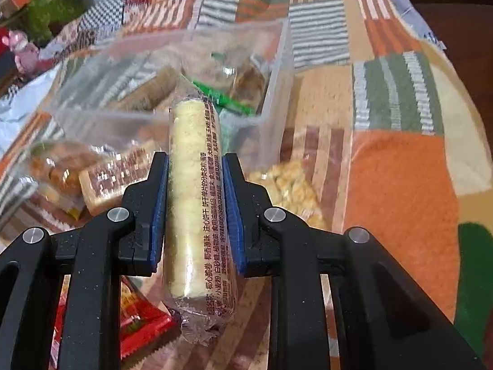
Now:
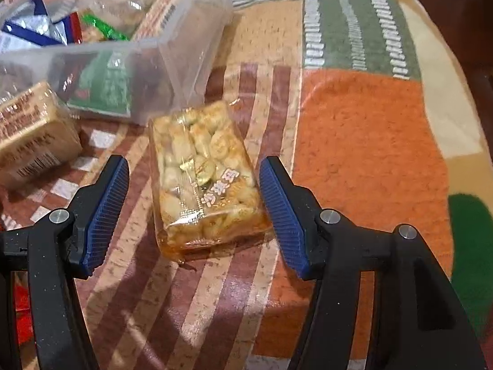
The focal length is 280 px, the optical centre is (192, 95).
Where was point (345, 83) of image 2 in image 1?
[385, 141]
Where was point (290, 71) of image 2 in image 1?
[344, 132]
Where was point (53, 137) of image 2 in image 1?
hidden
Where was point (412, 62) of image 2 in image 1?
[437, 120]
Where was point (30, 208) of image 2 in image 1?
hidden
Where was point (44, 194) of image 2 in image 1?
hidden
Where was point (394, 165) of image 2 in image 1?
[418, 203]
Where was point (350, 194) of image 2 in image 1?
[386, 225]
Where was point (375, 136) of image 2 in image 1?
[405, 182]
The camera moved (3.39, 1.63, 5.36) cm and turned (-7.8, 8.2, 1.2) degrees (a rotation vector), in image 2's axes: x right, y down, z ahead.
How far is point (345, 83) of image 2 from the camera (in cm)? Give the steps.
Same point in image 1: (385, 141)
Lens distortion: too large to triangulate
Depth by eye ≈ 17.2 cm
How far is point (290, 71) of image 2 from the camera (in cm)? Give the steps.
Same point in image 1: (344, 132)
Lens distortion: too large to triangulate
Depth by eye ≈ 18.9 cm
